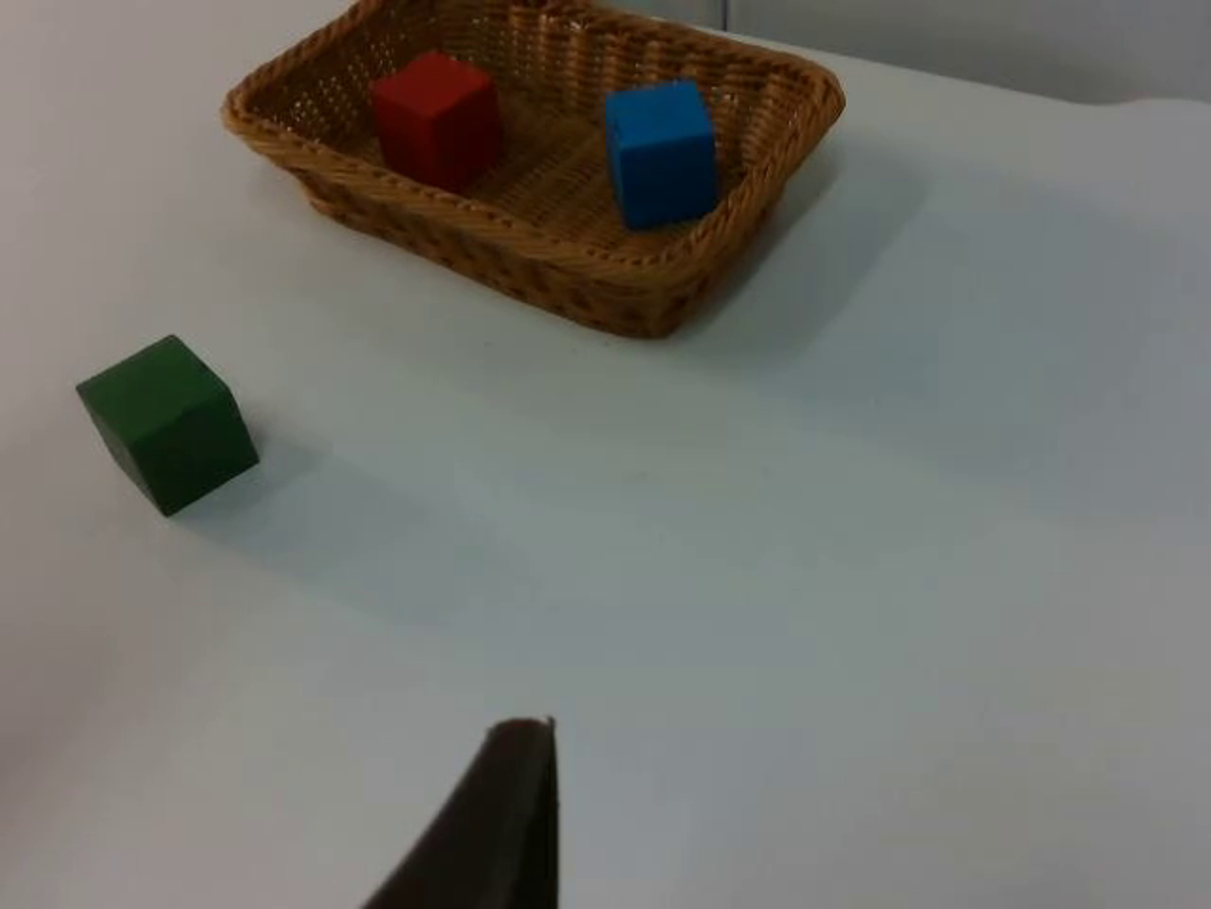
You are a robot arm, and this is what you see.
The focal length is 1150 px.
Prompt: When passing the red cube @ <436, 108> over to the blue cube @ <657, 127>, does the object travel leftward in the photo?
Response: no

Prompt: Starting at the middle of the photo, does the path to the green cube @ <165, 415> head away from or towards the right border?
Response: away from

